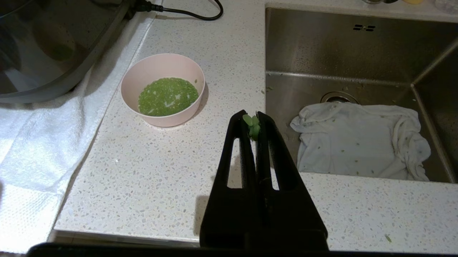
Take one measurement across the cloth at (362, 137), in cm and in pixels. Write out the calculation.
True span ≈ 30.2 cm
Opposite edges: (297, 133), (428, 143)
Span in pixels = sqrt((428 - 297)^2 + (143 - 133)^2) = 131 px
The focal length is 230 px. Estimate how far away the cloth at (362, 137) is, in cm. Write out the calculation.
Distance from the camera = focal length * true span / span in pixels = 230 * 30.2 / 131 = 53.0 cm
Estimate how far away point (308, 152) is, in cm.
53.6
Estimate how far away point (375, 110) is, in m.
0.573
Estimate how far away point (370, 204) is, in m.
0.297
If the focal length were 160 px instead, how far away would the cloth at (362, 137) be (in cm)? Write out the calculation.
Distance from the camera = focal length * true span / span in pixels = 160 * 30.2 / 131 = 36.9 cm
